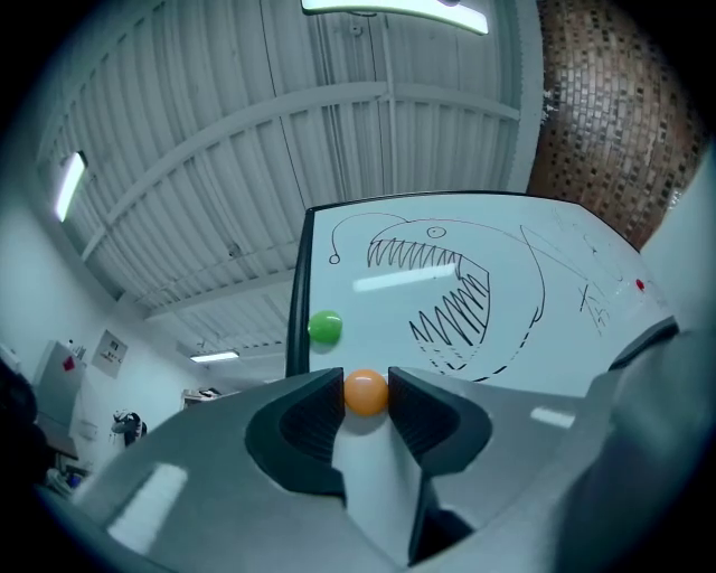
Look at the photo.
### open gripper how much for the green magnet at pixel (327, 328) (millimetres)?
28 millimetres

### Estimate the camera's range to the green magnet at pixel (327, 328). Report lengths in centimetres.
13.4 centimetres

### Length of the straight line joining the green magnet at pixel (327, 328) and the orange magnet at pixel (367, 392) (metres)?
0.058 metres

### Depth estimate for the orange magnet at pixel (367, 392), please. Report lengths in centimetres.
9.8 centimetres

